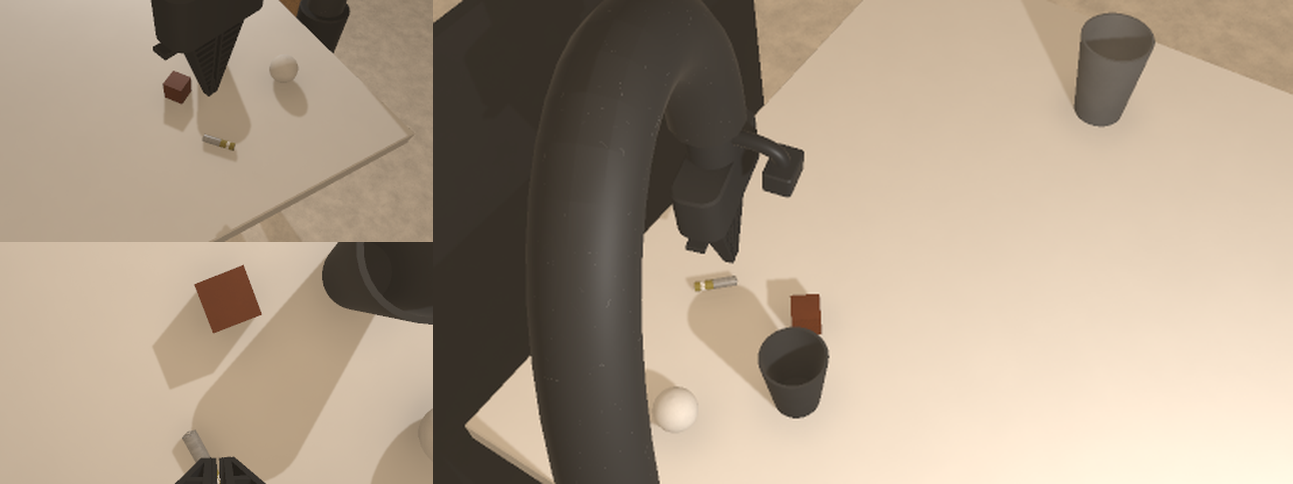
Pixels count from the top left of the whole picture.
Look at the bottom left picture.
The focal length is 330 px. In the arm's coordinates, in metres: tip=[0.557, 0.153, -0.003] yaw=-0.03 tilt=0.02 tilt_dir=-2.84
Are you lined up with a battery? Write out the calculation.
Battery: at (197, 449)
Where the gripper would land: (218, 418)
Gap right in the image ≈ -0.014 m
Gap up in the image ≈ -0.017 m
Image right, in the arm's axes = (cos(yaw), sin(yaw)) = (cos(-0.03), sin(-0.03)) = (1.000, -0.030)
Image up, in the arm's axes = (-sin(yaw), cos(yaw)) = (0.030, 1.000)
Move = gap right × image right + gap up × image up = -0.014 × (1.000, -0.030) + (-0.017) × (0.030, 1.000) = (-0.015, -0.017) m
Target = tip + move = (0.557, 0.153) + (-0.015, -0.017) = (0.542, 0.136) m
Length of the move = √((-0.015)² + (-0.017)²) = 0.023 m
Lined up (within 0.02 m)? 0.023 ≥ 0.02, so no
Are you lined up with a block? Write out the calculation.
Block: at (227, 299)
Where the gripper would land: (218, 418)
Gap right in the image ≈ 0.008 m
Gap up in the image ≈ 0.077 m
Image right, in the arm's axes = (cos(yaw), sin(yaw)) = (cos(-0.03), sin(-0.03)) = (1.000, -0.030)
Image up, in the arm's axes = (-sin(yaw), cos(yaw)) = (0.030, 1.000)
Move = gap right × image right + gap up × image up = 0.008 × (1.000, -0.030) + 0.077 × (0.030, 1.000) = (0.010, 0.077) m
Target = tip + move = (0.557, 0.153) + (0.010, 0.077) = (0.567, 0.230) m
Length of the move = √(0.010² + 0.077²) = 0.078 m
Lined up (within 0.02 m)? 0.078 ≥ 0.02, so no
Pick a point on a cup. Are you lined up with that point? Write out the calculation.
Cup: at (425, 247)
Where the gripper would land: (218, 418)
Gap right in the image ≈ 0.114 m
Gap up in the image ≈ 0.101 m
Image right, in the arm's axes = (cos(yaw), sin(yaw)) = (cos(-0.03), sin(-0.03)) = (1.000, -0.030)
Image up, in the arm's axes = (-sin(yaw), cos(yaw)) = (0.030, 1.000)
Move = gap right × image right + gap up × image up = 0.114 × (1.000, -0.030) + 0.101 × (0.030, 1.000) = (0.117, 0.098) m
Target = tip + move = (0.557, 0.153) + (0.117, 0.098) = (0.674, 0.251) m
Length of the move = √(0.117² + 0.098²) = 0.153 m
Lined up (within 0.02 m)? 0.153 ≥ 0.02, so no
